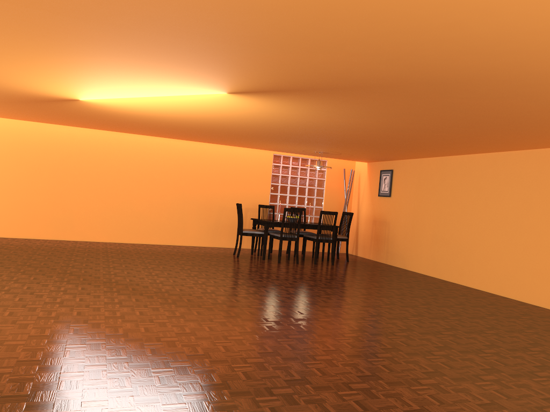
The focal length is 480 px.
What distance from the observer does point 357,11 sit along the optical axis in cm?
197

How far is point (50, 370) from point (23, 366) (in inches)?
5.6

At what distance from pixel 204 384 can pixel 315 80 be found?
199 cm

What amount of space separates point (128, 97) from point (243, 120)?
1.26 m

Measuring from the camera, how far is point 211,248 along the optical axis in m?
8.01

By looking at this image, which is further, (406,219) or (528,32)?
(406,219)

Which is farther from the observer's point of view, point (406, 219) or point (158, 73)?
point (406, 219)

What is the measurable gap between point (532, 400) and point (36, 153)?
7.05 meters

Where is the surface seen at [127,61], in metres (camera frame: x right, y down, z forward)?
(-0.95, -0.93, 3.07)

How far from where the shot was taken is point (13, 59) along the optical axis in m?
3.26

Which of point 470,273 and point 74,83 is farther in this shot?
point 470,273

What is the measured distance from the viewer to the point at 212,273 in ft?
17.8

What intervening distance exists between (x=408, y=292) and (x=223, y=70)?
11.3 ft

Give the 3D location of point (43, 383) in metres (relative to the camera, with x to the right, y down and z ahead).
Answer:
(-1.03, 0.79, 2.12)

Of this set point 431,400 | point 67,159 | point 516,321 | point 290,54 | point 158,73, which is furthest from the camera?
point 67,159

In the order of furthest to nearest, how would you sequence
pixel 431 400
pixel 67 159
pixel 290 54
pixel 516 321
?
1. pixel 67 159
2. pixel 516 321
3. pixel 290 54
4. pixel 431 400

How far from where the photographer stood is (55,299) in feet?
12.0

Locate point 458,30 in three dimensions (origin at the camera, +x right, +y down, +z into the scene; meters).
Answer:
(0.80, -0.77, 2.08)

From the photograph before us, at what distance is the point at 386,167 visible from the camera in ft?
26.4

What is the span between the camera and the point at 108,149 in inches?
296

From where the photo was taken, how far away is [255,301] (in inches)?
164

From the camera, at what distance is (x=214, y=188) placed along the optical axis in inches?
320

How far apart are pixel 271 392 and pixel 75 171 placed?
6.14 m
